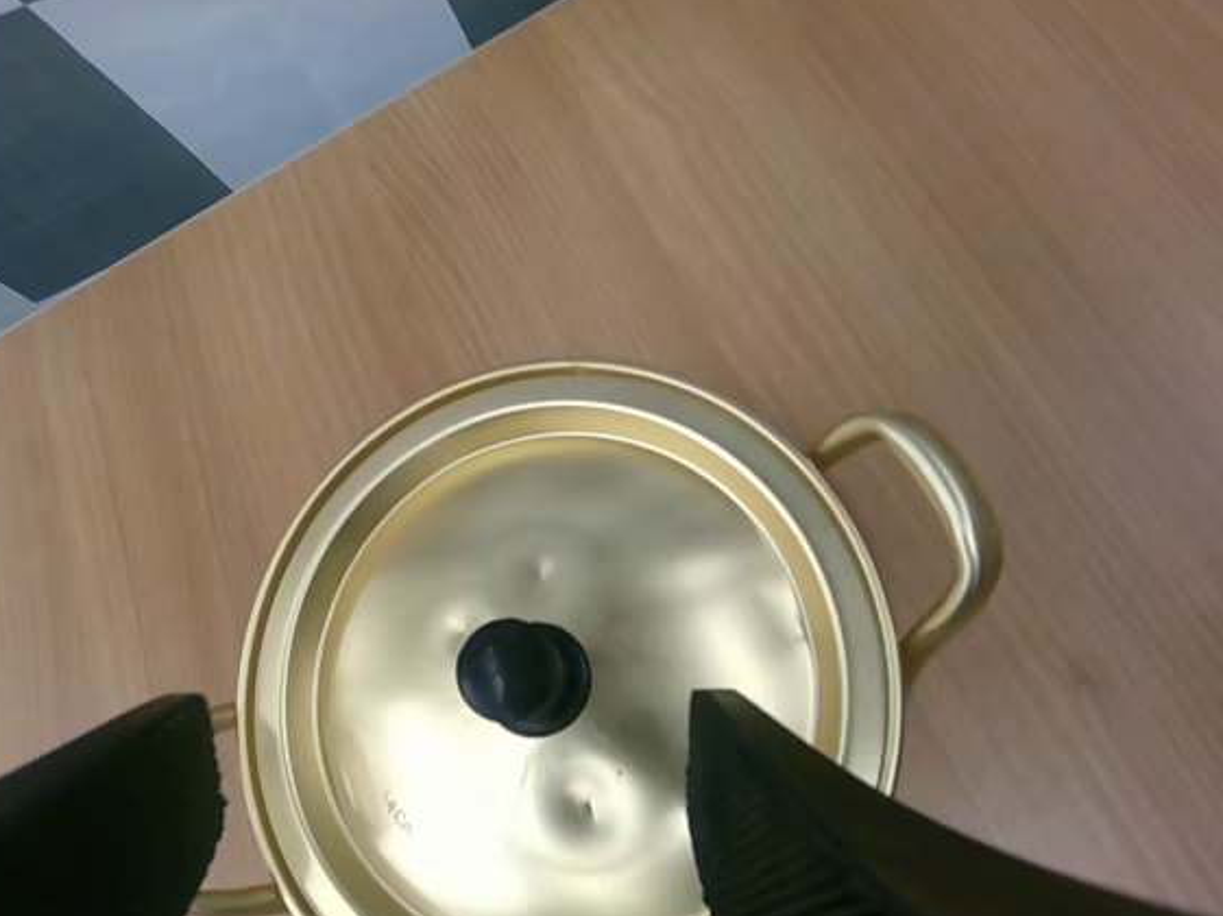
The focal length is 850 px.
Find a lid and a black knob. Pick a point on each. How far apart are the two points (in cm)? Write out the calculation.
Lid: pixel (563, 548), depth ≈ 23.4 cm
Black knob: pixel (519, 672), depth ≈ 18.2 cm
Difference in the image plane ≈ 2.6 cm
Depth difference = 23.4 − 18.2 = 5.2 cm
Total distance = √(difference in the image plane² + depth difference²) = √(2.6² + 5.2²) = 5.8 cm
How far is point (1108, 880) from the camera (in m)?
0.225
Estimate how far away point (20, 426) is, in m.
0.398
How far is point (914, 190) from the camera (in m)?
0.296
